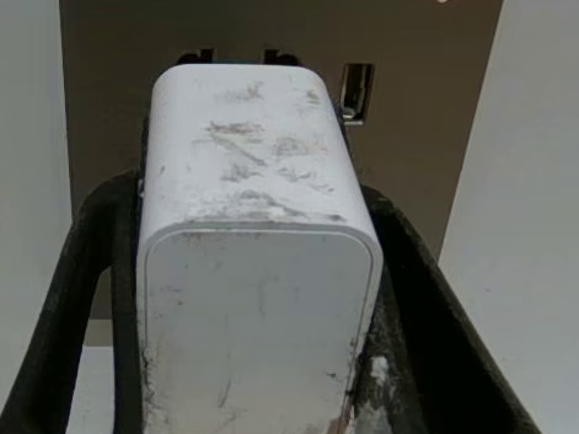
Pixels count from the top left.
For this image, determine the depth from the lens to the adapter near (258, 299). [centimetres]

Close to 10.0 centimetres.

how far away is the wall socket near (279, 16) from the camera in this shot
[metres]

The camera is 0.154 metres from the wall socket near (279, 16).

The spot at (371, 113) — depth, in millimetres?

The spot at (371, 113) sits about 169 millimetres away.

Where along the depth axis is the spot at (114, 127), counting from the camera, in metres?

I'd say 0.160 metres.

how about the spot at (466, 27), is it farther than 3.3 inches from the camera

yes

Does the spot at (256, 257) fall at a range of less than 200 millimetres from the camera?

yes

